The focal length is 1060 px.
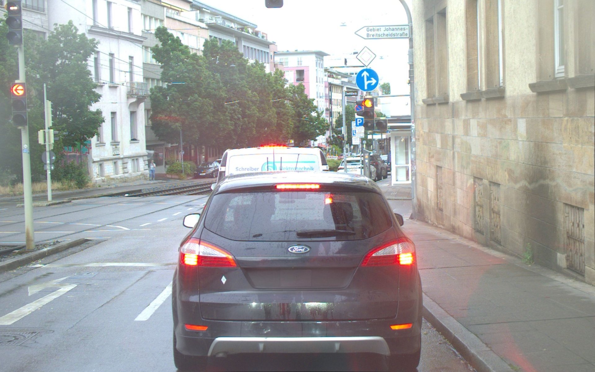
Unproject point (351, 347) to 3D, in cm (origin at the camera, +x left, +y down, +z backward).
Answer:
(-37, 108, -698)

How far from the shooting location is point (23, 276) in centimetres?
1531

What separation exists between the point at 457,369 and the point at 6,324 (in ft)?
17.1

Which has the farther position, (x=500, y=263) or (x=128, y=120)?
(x=128, y=120)

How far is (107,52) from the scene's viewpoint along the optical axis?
7588 cm

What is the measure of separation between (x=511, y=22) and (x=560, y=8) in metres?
3.29

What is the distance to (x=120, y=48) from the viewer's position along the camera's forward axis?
78145 millimetres

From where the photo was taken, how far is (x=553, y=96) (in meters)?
13.3

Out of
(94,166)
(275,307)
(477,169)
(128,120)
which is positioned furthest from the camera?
(128,120)

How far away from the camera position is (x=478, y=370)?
23.5 ft

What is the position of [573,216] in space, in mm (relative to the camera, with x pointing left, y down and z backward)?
(-3280, 407, -12515)

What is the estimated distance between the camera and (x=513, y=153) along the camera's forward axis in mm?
15848

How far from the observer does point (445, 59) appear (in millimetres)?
22277

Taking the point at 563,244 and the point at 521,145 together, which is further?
the point at 521,145

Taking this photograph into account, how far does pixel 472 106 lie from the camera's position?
19241mm

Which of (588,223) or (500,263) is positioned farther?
(500,263)

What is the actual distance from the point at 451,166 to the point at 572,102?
9.55m

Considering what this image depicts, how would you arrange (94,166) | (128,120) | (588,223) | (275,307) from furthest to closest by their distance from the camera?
(128,120)
(94,166)
(588,223)
(275,307)

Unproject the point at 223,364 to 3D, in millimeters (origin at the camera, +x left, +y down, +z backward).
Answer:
(478, 1194, -7021)

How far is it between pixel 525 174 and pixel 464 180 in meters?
5.35

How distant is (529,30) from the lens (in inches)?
574

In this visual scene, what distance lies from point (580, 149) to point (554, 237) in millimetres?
1794

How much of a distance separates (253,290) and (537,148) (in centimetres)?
807
